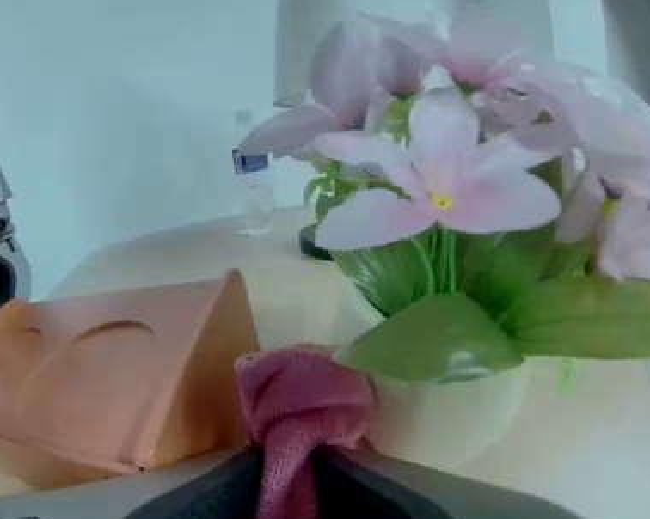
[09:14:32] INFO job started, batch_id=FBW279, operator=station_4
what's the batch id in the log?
FBW279
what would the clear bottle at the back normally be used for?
holding drinking water
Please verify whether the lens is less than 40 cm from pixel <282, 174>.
no
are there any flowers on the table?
yes, there are flowers in a pot on the table.
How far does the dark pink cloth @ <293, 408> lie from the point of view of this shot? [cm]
9.3 cm.
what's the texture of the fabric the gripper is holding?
a fine woven, slightly bumpy texture
